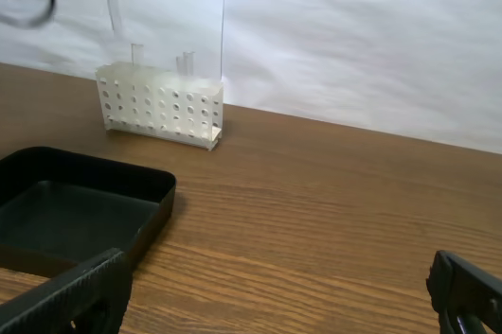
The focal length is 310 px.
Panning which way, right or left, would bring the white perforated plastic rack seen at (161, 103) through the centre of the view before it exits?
Left.

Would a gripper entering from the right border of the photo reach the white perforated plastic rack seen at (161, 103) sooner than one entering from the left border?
No.

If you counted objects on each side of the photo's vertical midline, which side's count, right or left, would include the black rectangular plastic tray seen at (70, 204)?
Left.

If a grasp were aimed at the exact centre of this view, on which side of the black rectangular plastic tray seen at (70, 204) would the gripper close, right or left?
Right.

